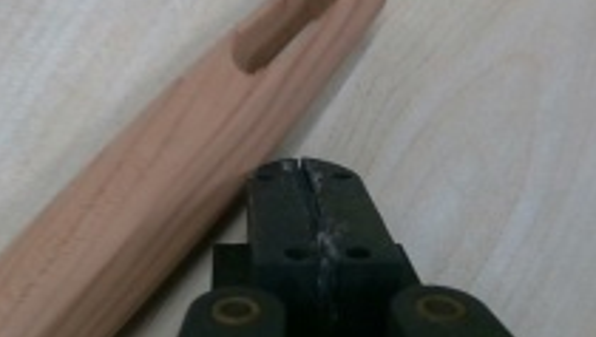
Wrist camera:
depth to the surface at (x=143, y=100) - 11.3 cm
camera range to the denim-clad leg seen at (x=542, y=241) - Not in this picture
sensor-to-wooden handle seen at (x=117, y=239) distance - 10.5 cm
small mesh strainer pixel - Can't see any small mesh strainer
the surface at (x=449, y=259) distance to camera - 12.6 cm
